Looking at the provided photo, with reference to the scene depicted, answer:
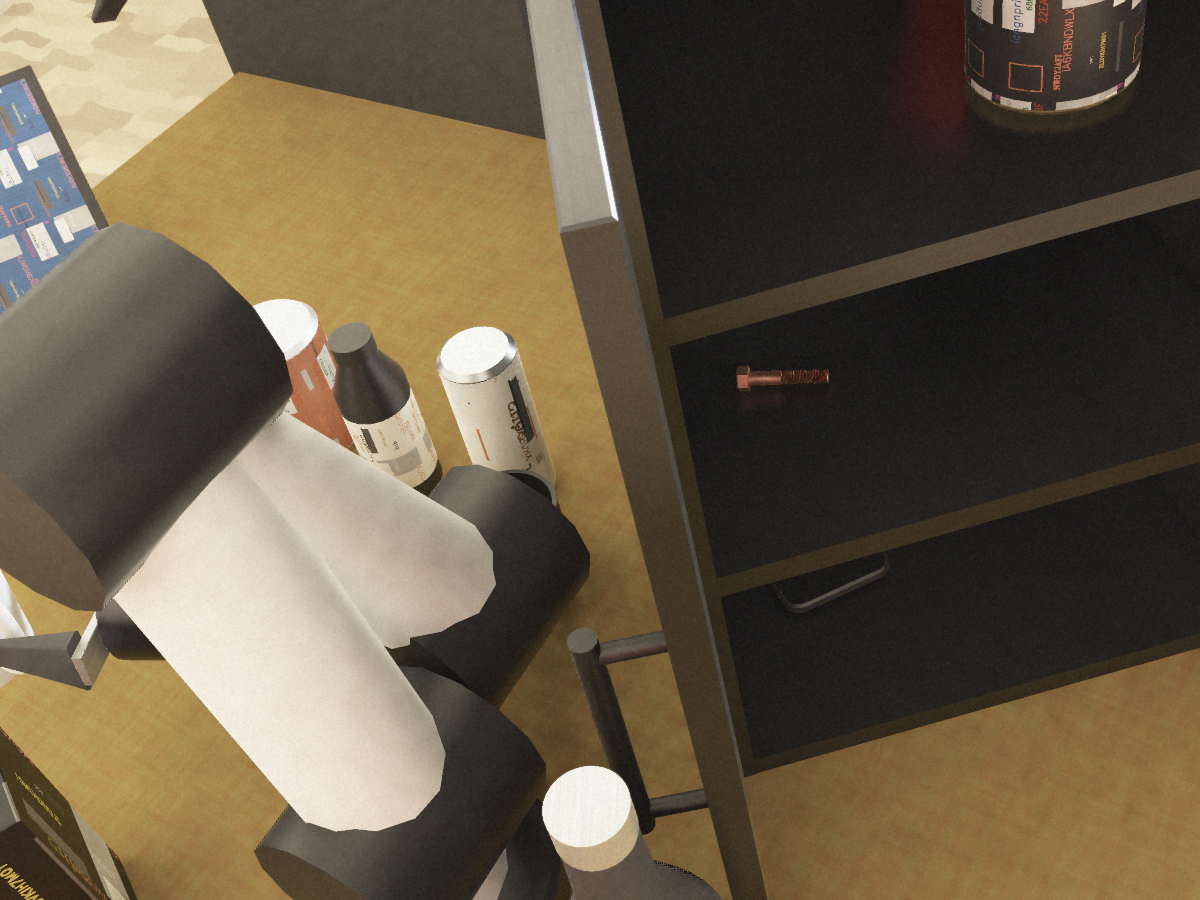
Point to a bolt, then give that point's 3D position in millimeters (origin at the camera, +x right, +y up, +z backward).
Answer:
(777, 377), at (95, 39, -745)

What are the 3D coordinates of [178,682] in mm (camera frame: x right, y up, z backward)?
(-281, -155, -927)

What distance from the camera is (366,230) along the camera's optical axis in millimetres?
1247

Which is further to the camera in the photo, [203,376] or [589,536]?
[589,536]

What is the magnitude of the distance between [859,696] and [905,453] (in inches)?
6.84

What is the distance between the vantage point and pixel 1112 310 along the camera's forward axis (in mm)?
746

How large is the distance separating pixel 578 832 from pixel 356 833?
0.753 feet

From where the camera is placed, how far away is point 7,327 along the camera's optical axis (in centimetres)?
50.8

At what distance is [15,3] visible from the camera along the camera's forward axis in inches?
153.08

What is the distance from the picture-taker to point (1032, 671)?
0.795 m

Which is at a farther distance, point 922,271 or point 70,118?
point 70,118

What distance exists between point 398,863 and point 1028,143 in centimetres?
43.0

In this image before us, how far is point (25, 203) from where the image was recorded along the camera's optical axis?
1.194m

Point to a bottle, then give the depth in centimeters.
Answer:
(382, 409), 93.5 centimeters

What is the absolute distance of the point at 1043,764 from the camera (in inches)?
30.33

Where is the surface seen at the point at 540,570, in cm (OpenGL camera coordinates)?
(-3.2, -6.5, -75.5)

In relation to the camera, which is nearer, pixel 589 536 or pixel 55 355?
pixel 55 355

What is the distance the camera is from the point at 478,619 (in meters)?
0.727

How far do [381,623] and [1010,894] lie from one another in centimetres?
35.5
